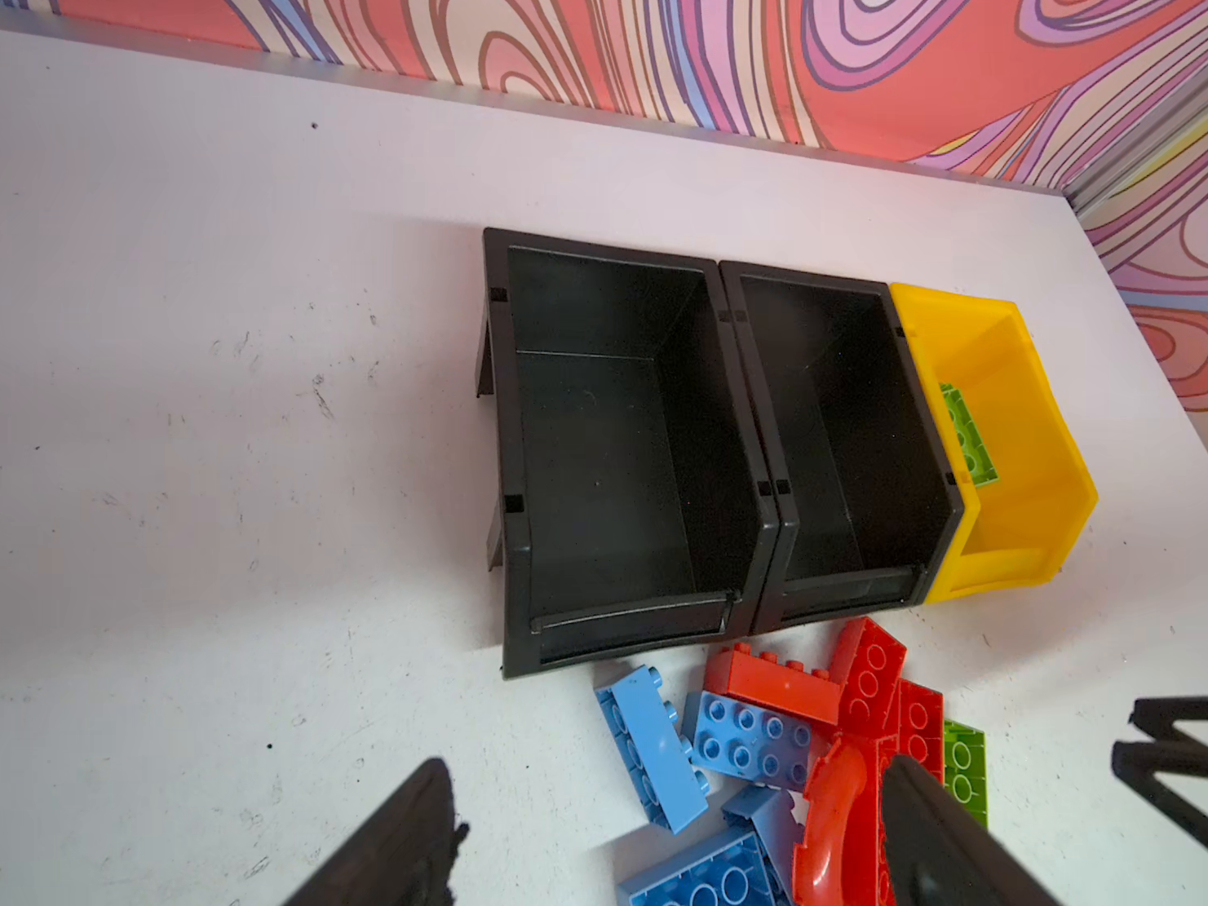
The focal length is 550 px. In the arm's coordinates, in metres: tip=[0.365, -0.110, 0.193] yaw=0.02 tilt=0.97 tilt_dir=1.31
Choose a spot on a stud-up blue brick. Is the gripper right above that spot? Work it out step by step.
Stud-up blue brick: at (656, 752)
Spot straight below the gripper: (515, 774)
Gap right in the picture ≈ 0.059 m
Gap up in the picture ≈ 0.009 m
Picture right, in the arm's axes = (cos(yaw), sin(yaw)) = (cos(0.02), sin(0.02)) = (1.000, 0.020)
Picture up, in the arm's axes = (-sin(yaw), cos(yaw)) = (-0.020, 1.000)
Move = gap right × picture right + gap up × picture up = 0.059 × (1.000, 0.020) + 0.009 × (-0.020, 1.000) = (0.059, 0.010) m
New position = tip + move = (0.365, -0.110) + (0.059, 0.010) = (0.424, -0.100) m
Distance to move = √(0.059² + 0.010²) = 0.060 m
Lined up (within 0.02 m)? 0.060 ≥ 0.02, so no
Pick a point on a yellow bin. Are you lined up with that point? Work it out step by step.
Yellow bin: at (1025, 511)
Spot straight below the gripper: (515, 774)
Gap right in the picture ≈ 0.331 m
Gap up in the picture ≈ 0.152 m
Picture right, in the arm's axes = (cos(yaw), sin(yaw)) = (cos(0.02), sin(0.02)) = (1.000, 0.020)
Picture up, in the arm's axes = (-sin(yaw), cos(yaw)) = (-0.020, 1.000)
Move = gap right × picture right + gap up × picture up = 0.331 × (1.000, 0.020) + 0.152 × (-0.020, 1.000) = (0.328, 0.159) m
New position = tip + move = (0.365, -0.110) + (0.328, 0.159) = (0.693, 0.049) m
Distance to move = √(0.328² + 0.159²) = 0.365 m
Lined up (within 0.02 m)? 0.365 ≥ 0.02, so no
